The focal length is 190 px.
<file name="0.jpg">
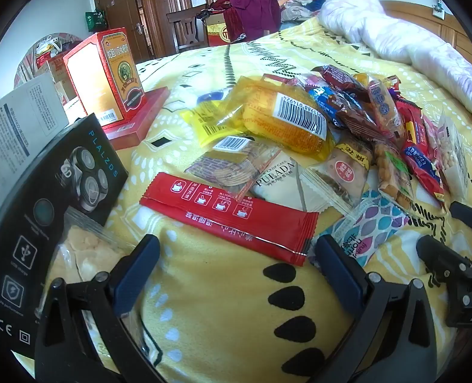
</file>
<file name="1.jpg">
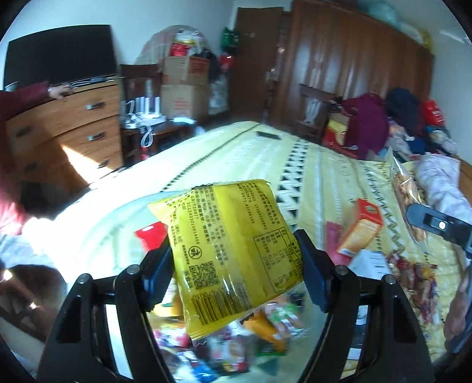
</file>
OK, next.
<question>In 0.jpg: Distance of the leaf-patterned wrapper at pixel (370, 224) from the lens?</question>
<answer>9.6 centimetres</answer>
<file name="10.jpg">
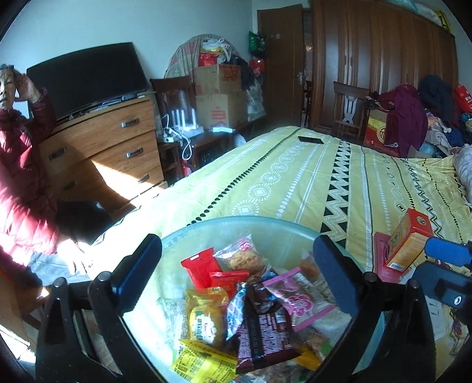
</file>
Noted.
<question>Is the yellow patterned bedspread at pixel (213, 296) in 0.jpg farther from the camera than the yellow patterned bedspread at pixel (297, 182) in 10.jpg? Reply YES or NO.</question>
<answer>NO</answer>
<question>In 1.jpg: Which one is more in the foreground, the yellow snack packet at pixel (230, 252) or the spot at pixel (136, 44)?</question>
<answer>the yellow snack packet at pixel (230, 252)</answer>
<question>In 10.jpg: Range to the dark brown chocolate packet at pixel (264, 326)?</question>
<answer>15.8 centimetres</answer>
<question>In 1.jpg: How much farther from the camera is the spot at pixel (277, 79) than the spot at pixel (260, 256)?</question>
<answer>183.4 centimetres</answer>
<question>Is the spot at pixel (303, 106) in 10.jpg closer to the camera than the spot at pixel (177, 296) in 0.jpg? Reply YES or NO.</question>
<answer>NO</answer>
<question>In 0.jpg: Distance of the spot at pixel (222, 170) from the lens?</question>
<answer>14.1 centimetres</answer>
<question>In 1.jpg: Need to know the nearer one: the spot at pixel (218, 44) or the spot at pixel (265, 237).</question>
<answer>the spot at pixel (265, 237)</answer>
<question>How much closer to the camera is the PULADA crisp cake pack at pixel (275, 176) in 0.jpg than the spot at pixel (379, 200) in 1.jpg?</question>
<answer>58.5 centimetres</answer>
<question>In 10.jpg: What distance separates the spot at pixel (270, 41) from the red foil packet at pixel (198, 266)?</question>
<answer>281.0 centimetres</answer>
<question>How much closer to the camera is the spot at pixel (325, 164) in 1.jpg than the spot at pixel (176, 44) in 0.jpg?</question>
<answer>40.1 centimetres</answer>
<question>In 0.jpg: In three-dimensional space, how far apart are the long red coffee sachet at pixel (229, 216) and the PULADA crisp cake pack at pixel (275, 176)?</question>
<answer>4.7 centimetres</answer>
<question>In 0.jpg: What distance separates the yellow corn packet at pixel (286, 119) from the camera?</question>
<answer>14.3 centimetres</answer>
